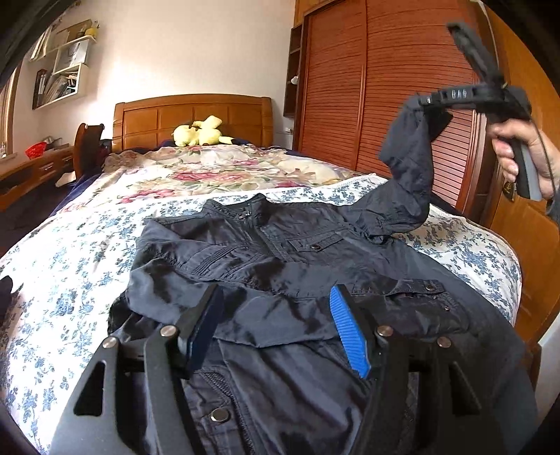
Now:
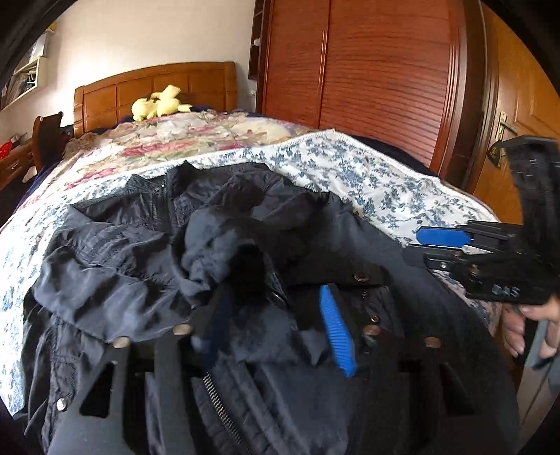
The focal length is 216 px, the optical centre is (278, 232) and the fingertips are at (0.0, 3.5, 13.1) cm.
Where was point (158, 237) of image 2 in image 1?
[270, 260]
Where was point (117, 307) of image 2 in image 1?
[258, 317]
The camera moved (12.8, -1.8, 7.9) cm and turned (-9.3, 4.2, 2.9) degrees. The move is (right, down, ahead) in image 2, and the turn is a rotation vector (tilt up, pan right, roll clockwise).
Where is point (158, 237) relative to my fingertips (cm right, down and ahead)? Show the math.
In image 1: (270, 260)
Lens distortion: too large to triangulate
Estimated depth ≈ 26.0 cm
Right of the camera ≈ -16.2 cm
Down from the camera ≈ 0.7 cm
Offset = (right, down, depth) − fingertips = (-16.2, 0.7, 26.0) − (0.0, 3.5, 13.1) = (-16.2, -2.8, 12.9) cm
Between the fingers? no
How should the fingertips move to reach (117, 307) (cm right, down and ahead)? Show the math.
In image 1: (258, 317)
Lens distortion: too large to triangulate
Estimated depth ≈ 16.5 cm
Right of the camera ≈ -16.6 cm
Down from the camera ≈ 7.7 cm
Offset = (right, down, depth) − fingertips = (-16.6, 7.7, 16.5) − (0.0, 3.5, 13.1) = (-16.6, 4.2, 3.4) cm
Between the fingers? no
